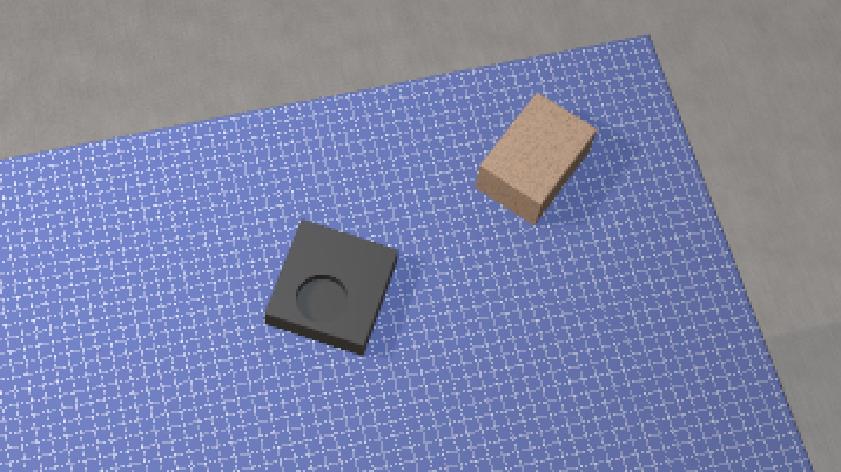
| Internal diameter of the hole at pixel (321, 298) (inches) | 1.4 inches |
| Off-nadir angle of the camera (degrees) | 25 degrees |
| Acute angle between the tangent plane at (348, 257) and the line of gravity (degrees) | 90 degrees |
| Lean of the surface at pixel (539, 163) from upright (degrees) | 90 degrees |
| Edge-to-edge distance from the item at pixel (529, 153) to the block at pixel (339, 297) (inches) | 3.3 inches |
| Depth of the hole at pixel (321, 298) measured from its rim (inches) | 0.4 inches |
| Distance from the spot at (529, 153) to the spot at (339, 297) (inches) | 6.7 inches |
